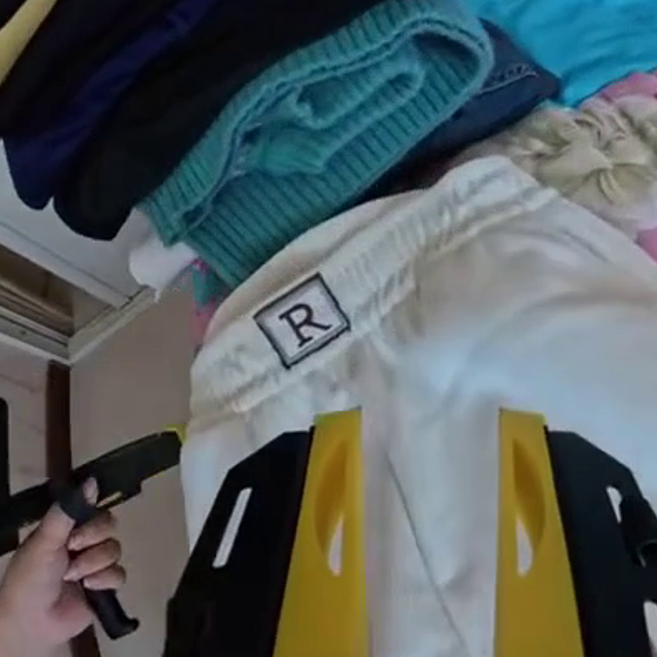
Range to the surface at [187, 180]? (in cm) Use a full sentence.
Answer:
The distance between the lens and the surface at [187, 180] is 31.4 cm.
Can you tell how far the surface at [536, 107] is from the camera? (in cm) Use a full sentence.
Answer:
The camera sees the surface at [536, 107] at a depth of 35.9 cm.
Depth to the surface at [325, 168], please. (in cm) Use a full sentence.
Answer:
The z-distance from the camera to the surface at [325, 168] is 31.1 cm.
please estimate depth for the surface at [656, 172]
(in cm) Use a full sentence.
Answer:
The camera's distance to the surface at [656, 172] comes out to 28.7 cm.
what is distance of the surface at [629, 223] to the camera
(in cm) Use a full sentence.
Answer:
The depth of the surface at [629, 223] is 27.5 cm.
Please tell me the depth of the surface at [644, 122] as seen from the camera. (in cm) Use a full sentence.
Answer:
In camera coordinates, the surface at [644, 122] has a depth of 31.0 cm.
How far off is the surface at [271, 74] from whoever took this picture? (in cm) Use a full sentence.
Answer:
From the lens, the surface at [271, 74] is about 26.2 cm away.
